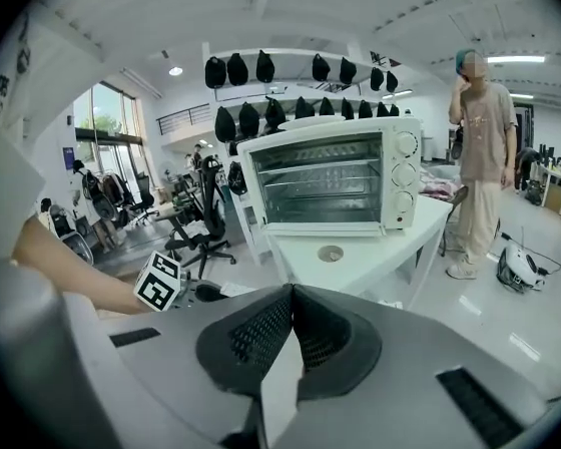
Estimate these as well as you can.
Could you work out the distance between pixel (391, 100) and the shelf at pixel (297, 69) (inches)? roughly 47.5 inches
What's the depth of the shelf at pixel (297, 69) in this frame (inches)? I'd say 44.7 inches.
How far is pixel (236, 128) from me, looking through this camera (inches)? Maybe 38.4 inches.
From this vantage point, how far off is pixel (338, 141) (inches)? I'd say 12.0 inches.
Is the distance from the camera to pixel (380, 212) smaller than the distance from the camera to pixel (225, 278)? Reply YES or NO. YES
How much distance separates the camera from pixel (332, 277) (inches)? Roughly 10.7 inches from the viewpoint.
Can you tell how far pixel (253, 268) is from the camera (inches)? The camera is 62.3 inches from pixel (253, 268).
